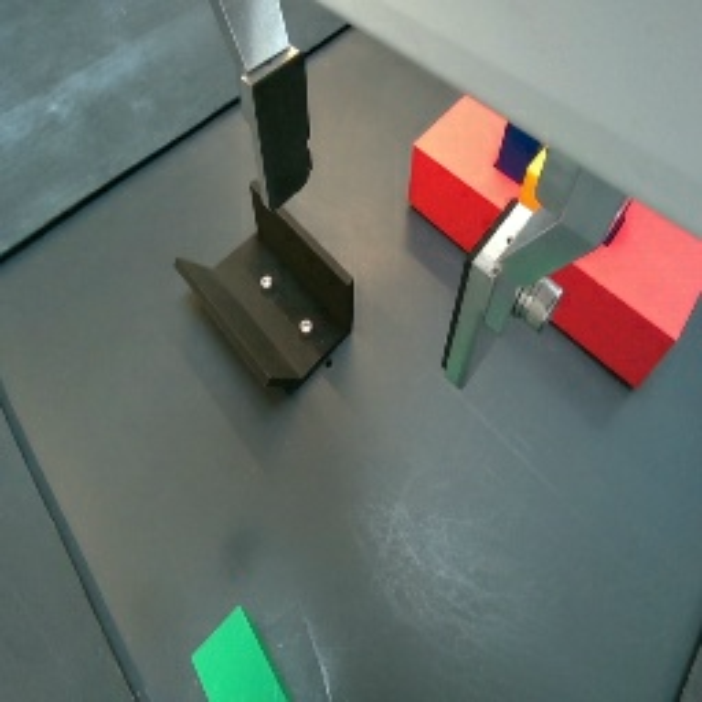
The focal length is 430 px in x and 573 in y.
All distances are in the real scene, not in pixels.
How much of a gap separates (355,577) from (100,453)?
0.656ft

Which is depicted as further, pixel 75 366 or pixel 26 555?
pixel 75 366

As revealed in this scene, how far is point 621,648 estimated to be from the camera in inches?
10.24

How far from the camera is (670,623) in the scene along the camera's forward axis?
266mm

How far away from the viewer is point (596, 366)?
34.5 cm

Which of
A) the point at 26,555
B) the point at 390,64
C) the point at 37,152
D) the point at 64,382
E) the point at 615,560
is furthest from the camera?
the point at 390,64

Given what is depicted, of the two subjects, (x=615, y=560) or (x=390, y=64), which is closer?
(x=615, y=560)

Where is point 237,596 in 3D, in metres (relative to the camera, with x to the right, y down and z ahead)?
(-0.068, 0.119, 0.275)

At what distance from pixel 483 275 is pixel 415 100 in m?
0.447

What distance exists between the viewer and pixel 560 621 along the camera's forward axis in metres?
0.267

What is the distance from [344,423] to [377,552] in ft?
0.247

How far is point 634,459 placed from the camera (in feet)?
1.023

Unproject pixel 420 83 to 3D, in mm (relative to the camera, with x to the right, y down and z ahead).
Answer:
(94, -243, 516)

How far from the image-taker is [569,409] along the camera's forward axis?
1.080 feet

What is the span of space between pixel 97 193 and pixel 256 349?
0.251 meters

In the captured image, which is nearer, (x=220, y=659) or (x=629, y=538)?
(x=220, y=659)

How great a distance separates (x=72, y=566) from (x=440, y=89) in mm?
508

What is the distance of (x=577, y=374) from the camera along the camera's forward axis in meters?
0.343

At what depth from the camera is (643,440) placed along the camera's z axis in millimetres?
318

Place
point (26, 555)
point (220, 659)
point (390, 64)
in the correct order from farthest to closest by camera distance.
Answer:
point (390, 64) > point (26, 555) > point (220, 659)

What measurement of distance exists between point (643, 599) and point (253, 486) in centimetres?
26.3

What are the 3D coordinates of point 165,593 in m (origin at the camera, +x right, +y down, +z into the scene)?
(-0.115, 0.118, 0.275)

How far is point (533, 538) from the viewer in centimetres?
28.8
